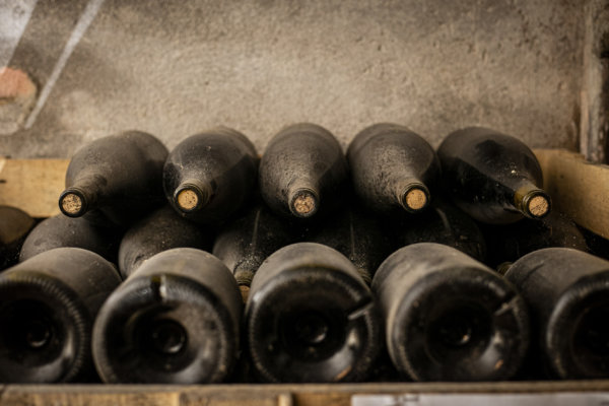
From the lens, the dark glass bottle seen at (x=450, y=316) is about 432 millimeters away.
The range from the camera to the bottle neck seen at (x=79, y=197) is 507 millimeters.
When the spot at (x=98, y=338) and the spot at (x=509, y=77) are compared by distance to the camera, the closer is the spot at (x=98, y=338).
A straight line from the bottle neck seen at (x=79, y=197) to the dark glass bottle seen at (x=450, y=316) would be 285 millimeters long.
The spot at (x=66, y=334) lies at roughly 432 millimeters from the camera.
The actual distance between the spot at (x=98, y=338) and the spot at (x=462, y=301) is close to 228 millimeters.
